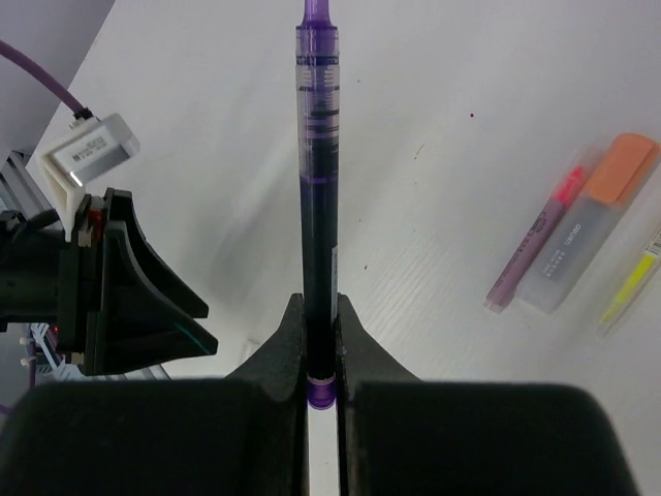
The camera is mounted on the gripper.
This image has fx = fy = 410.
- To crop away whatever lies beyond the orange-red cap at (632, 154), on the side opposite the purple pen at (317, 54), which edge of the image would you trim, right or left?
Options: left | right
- right
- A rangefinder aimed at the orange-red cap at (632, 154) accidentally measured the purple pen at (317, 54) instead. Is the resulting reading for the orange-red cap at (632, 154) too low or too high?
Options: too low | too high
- too low
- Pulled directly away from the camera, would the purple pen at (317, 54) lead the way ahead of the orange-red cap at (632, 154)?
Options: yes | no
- no
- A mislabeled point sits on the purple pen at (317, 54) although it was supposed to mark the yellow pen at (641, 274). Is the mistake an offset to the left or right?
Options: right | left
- left
